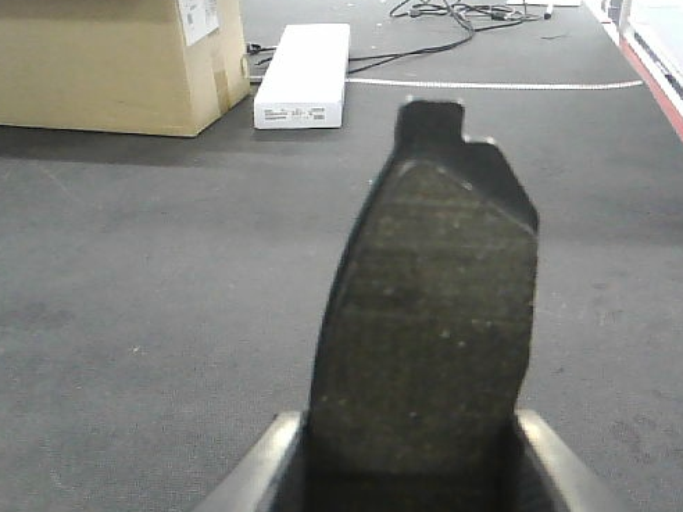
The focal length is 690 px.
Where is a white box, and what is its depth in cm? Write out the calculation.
Position in the image: (299, 96)
Edges: (264, 76), (344, 76)
Size in pixels = 344 - 264 = 80 px
Actual size ~ 13.8 cm
Depth = focal length * actual size / size in pixels = 690 * 13.8 / 80 = 119.0 cm
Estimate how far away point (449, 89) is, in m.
1.282
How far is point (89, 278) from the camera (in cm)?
71.3
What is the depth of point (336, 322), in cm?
11.3
